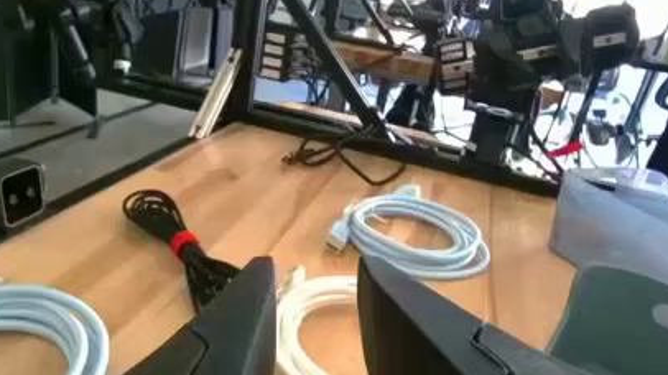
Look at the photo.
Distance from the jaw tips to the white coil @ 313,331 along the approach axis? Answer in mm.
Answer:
Approx. 220 millimetres.
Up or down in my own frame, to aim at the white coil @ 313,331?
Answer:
That's a move down.
